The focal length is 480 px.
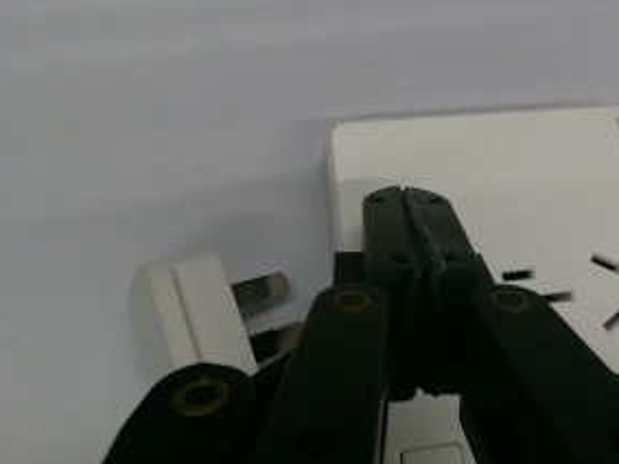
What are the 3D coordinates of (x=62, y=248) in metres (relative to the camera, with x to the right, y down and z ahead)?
(-0.067, 0.004, 0.139)

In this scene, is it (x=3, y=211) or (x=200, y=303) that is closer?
(x=200, y=303)

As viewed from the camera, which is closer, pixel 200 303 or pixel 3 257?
pixel 200 303

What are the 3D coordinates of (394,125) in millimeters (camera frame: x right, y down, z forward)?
(22, -26, 116)

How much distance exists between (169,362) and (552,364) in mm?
71

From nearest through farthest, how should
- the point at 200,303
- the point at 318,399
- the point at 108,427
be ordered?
the point at 318,399
the point at 200,303
the point at 108,427

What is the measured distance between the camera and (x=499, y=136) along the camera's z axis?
115 mm

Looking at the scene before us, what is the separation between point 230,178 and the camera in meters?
0.141

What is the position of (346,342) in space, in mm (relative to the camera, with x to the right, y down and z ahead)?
(5, 15, 64)

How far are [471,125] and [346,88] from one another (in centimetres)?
4.5

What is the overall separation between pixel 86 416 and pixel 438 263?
0.104 meters

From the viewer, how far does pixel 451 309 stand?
7.5 cm

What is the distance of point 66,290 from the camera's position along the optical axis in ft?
0.448

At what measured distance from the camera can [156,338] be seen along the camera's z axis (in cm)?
10.3

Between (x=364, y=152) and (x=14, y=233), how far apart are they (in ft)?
0.322

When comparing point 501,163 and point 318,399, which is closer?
point 318,399

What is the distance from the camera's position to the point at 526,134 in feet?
0.377

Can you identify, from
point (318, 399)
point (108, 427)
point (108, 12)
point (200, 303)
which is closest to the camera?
point (318, 399)

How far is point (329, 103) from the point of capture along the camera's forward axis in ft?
0.473

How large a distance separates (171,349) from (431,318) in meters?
0.051

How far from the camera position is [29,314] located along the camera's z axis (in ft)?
0.445

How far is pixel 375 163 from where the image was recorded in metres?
0.115
